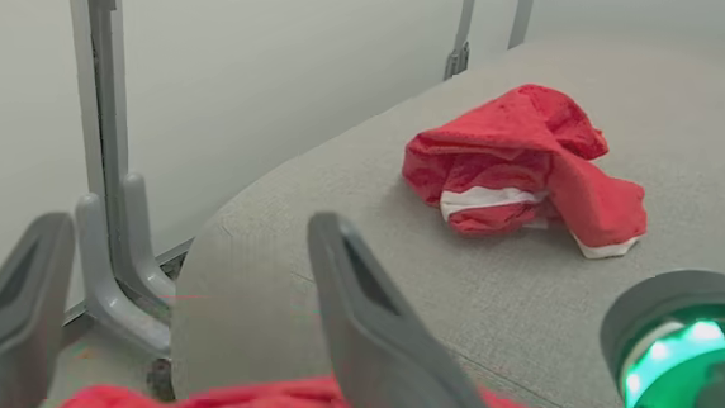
Could you check if pixel (526, 323) is closer to the camera than 70 cm?
A) No
B) Yes
B) Yes
Checking: how far is pixel (24, 145) from pixel (103, 80)?
A) 5.1 cm
B) 21.2 cm
C) 13.1 cm
D) 8.1 cm
C) 13.1 cm
depth check: pixel (103, 80) beyond pixel (306, 90)?
A) No
B) Yes
A) No
